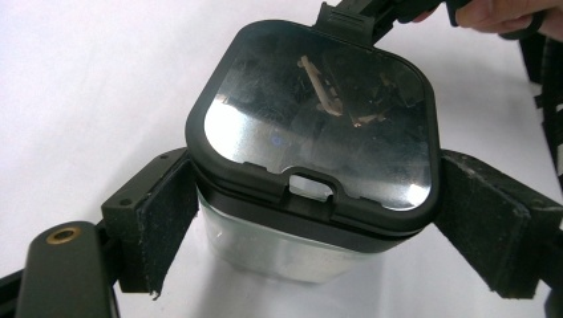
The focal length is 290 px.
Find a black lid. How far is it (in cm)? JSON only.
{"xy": [311, 117], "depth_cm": 8.3}
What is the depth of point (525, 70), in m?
0.270
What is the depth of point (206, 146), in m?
0.075
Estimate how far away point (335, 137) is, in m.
0.080
